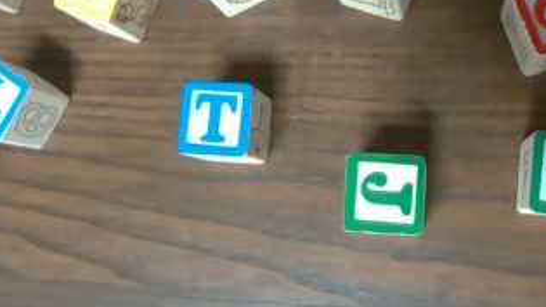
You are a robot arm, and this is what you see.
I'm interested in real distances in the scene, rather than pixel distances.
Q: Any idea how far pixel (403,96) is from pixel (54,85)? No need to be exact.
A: 172 millimetres.
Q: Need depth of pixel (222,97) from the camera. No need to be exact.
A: 232 millimetres.
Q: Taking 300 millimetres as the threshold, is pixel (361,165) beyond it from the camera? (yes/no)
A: No.
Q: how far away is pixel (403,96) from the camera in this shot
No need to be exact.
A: 242 millimetres.
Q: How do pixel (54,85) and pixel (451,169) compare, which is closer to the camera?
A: Pixel (451,169).
